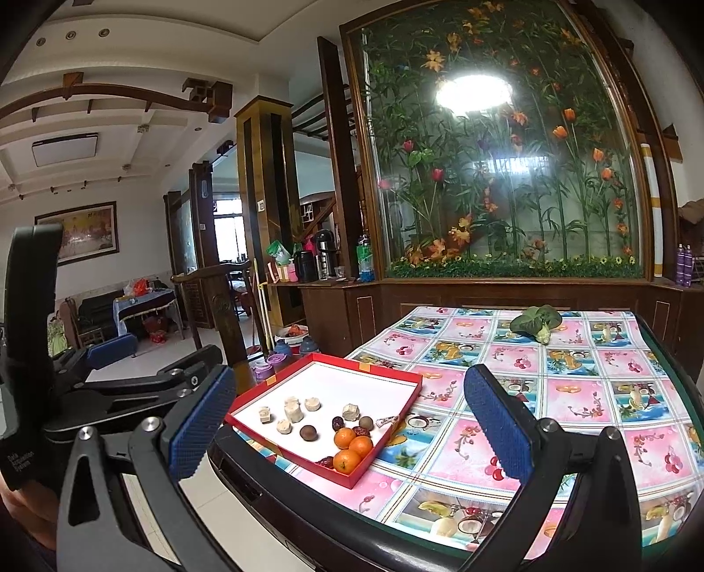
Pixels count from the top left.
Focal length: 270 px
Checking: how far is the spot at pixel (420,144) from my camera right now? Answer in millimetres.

Approx. 1493 millimetres

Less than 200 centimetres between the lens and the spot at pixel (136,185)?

No

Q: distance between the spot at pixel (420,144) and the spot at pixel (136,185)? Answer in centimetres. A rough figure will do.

Approx. 504 centimetres

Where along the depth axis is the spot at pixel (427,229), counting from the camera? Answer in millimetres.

Approx. 1619 millimetres

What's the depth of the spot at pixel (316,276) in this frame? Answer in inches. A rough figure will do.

Approx. 82 inches

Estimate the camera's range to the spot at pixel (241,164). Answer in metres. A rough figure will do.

Approx. 2.32 metres

